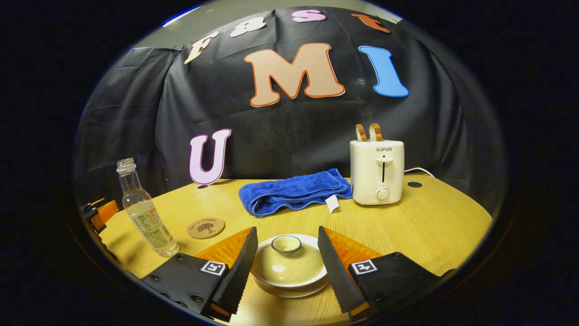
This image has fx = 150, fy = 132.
Input: Can you tell me whether the white toaster at pixel (377, 172) or the cream lidded teacup at pixel (290, 266) is closer to the camera? Answer in JSON.
Output: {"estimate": "cream lidded teacup"}
Input: Does the folded blue towel at pixel (294, 192) or the surface at (368, 129) sit farther from the camera? Answer in JSON.
Output: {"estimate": "surface at (368, 129)"}
Input: I need the actual distance from the white toaster at pixel (377, 172) to the round cork coaster at pixel (206, 227), not the on-screen one. [cm] Answer in JSON.
Output: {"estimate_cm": 42}
Input: Which has the larger depth value, the round cork coaster at pixel (206, 227) or the surface at (212, 174)? Answer in JSON.
Output: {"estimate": "surface at (212, 174)"}
Input: Work out whether the surface at (250, 119) or the surface at (367, 171) is the more distant one. Answer in JSON.
Output: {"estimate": "surface at (250, 119)"}
Input: Judging from the image, how far is the cream lidded teacup at pixel (290, 266) from the folded blue towel at pixel (294, 192)? [cm] Answer in JSON.
Output: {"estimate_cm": 32}
